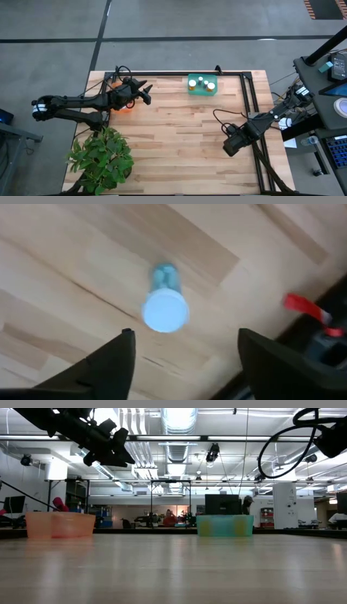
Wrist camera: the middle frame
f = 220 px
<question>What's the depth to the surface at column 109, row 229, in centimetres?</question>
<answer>16.9</answer>
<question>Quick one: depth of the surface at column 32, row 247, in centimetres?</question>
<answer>17.5</answer>
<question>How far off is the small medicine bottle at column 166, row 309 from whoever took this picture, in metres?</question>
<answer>0.128</answer>
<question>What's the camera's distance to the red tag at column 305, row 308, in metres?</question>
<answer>0.191</answer>
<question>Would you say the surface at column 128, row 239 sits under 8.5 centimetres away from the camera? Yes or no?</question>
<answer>No</answer>
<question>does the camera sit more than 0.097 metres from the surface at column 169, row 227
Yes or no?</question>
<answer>Yes</answer>
